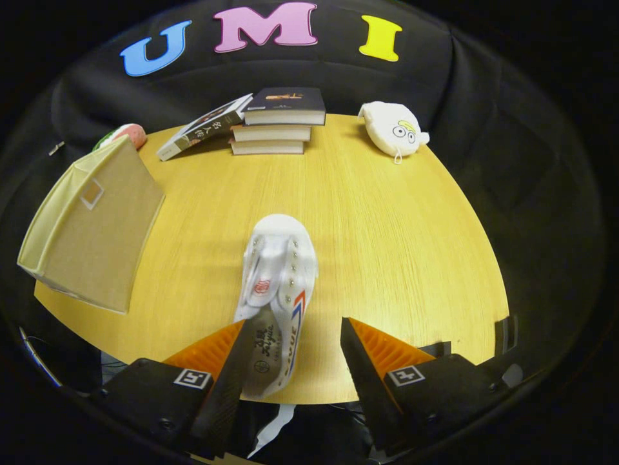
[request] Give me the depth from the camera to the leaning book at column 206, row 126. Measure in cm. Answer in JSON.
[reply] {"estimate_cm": 36.5}
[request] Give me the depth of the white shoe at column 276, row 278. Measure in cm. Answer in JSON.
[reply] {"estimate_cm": 19.2}
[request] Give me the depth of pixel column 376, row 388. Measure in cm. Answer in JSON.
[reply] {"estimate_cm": 6.4}
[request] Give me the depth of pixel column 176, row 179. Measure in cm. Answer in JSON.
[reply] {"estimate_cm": 38.3}
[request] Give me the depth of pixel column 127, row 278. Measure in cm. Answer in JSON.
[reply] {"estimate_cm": 21.9}
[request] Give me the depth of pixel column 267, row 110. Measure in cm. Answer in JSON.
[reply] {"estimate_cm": 34.5}
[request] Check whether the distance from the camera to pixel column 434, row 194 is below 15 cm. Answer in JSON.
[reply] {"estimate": false}
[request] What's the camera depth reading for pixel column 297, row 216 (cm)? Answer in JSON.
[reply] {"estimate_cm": 32.1}
